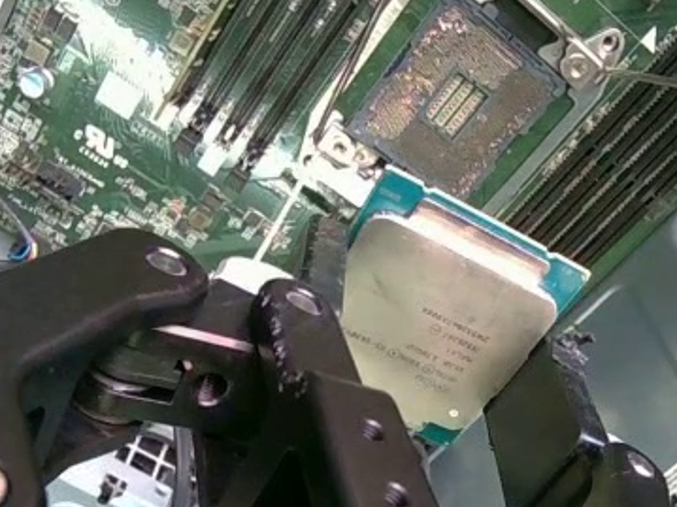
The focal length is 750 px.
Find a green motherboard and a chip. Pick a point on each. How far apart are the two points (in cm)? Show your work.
Green motherboard: pixel (165, 63), depth ~ 25.3 cm
Chip: pixel (466, 91), depth ~ 25.3 cm
Gap across the image ~ 10.3 cm
Depth gap = 25.3 - 25.3 = 0.0 cm
Straight-line distance = sqrt(gap across the image**2 + depth gap**2) = sqrt(10.3**2 + 0.0**2) = 10.3 cm
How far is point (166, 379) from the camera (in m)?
0.105
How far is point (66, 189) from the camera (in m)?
0.278
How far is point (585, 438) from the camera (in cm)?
12.3
